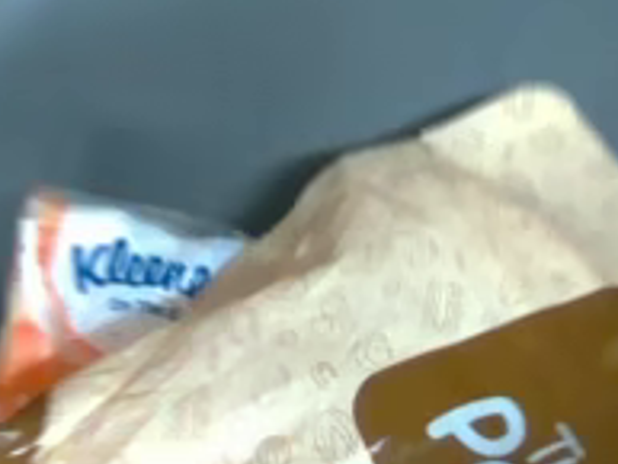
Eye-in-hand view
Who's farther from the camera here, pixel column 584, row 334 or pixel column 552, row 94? pixel column 552, row 94
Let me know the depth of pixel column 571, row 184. 0.173 m
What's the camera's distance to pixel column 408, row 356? 0.145 m
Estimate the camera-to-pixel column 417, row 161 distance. 0.172 m
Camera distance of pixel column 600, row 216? 0.168 m
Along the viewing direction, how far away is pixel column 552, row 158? 0.177 m
